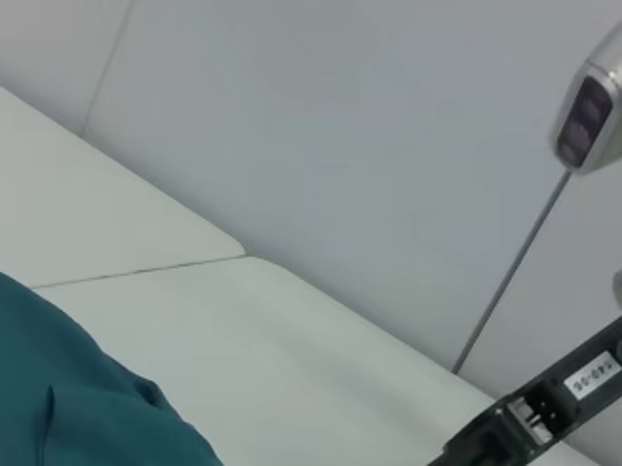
pixel [617, 421] depth (millimetres)	832
camera depth of pixel [537, 90] (millimetres)	841
farther target (pixel [297, 436], pixel [485, 61])	pixel [485, 61]
real distance pixel [617, 421] to pixel [276, 103] (millimetres)	346
